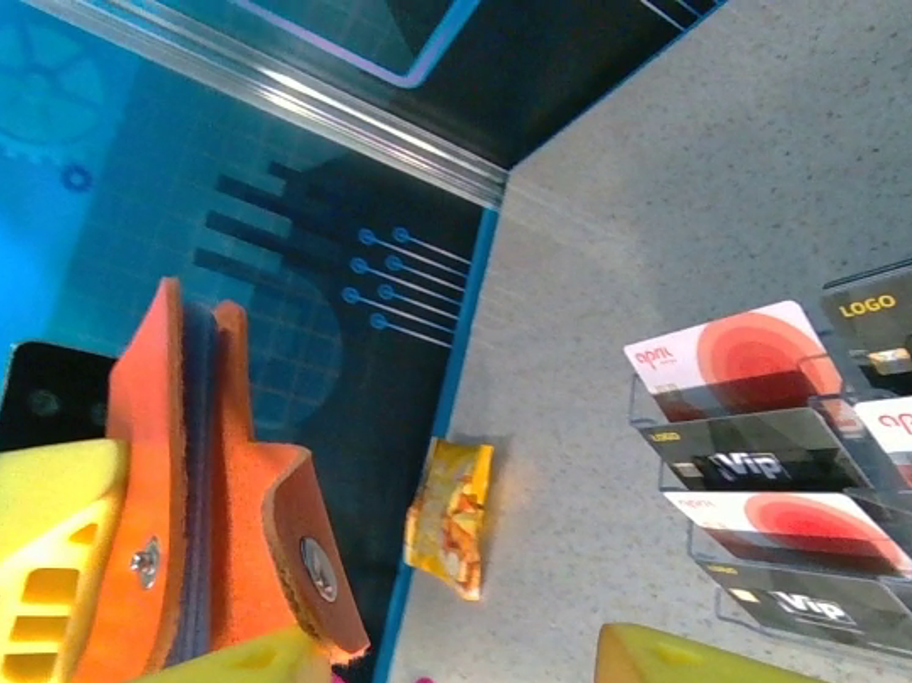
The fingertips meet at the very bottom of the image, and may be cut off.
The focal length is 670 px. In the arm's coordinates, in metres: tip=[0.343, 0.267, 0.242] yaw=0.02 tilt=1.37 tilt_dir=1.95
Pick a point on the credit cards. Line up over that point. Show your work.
Credit cards: pixel (730, 359)
Where the gripper would land: right of the picture
Offset right in the picture ~ -0.023 m
Offset up in the picture ~ 0.139 m
Picture right, in the arm's axes = (cos(yaw), sin(yaw)) = (cos(0.02), sin(0.02)) = (1.000, 0.020)
Picture up, in the arm's axes = (-sin(yaw), cos(yaw)) = (-0.020, 1.000)
Move = offset right * picture right + offset up * picture up = -0.023 * (1.000, 0.020) + 0.139 * (-0.020, 1.000) = (-0.026, 0.139) m
Target = tip + move = (0.343, 0.267) + (-0.026, 0.139) = (0.317, 0.406) m
Length of the move = sqrt((-0.026)**2 + 0.139**2) = 0.141 m
Lined up before moving (within 0.02 m)? 0.141 >= 0.02, so no
